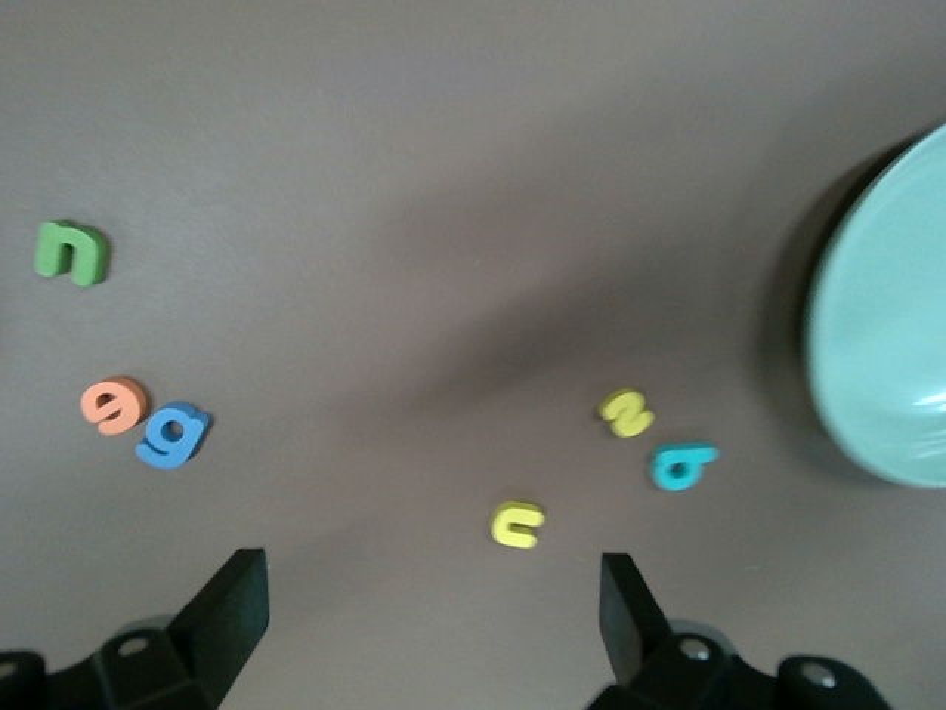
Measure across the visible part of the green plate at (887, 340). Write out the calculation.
True size: about 15.1 cm
Edge pixels: (873, 179), (873, 472)
Size in pixels = 472 - 179 = 293 px
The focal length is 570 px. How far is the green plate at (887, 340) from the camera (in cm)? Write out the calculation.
Distance = focal length * true size / size in pixels = 570 * 15.1 / 293 = 29.4 cm
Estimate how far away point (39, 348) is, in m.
0.263
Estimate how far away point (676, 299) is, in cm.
28.9
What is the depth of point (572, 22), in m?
0.249
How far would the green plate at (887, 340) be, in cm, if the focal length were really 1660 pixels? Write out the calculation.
Distance = focal length * true size / size in pixels = 1660 * 15.1 / 293 = 85.5 cm
